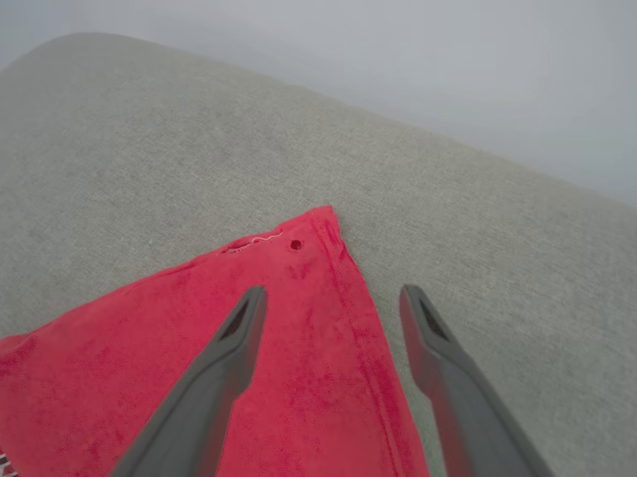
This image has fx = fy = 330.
### How far back from the lens is point (269, 279)? Use a full sentence.
From the lens, point (269, 279) is about 22.2 centimetres away.

### how far between point (269, 279) and point (326, 354)
Use a full sentence.
A straight line from point (269, 279) to point (326, 354) would be 6.2 centimetres long.

### Distance of point (20, 130) from the lens? Use a full sentence.
From the lens, point (20, 130) is about 33.9 centimetres away.

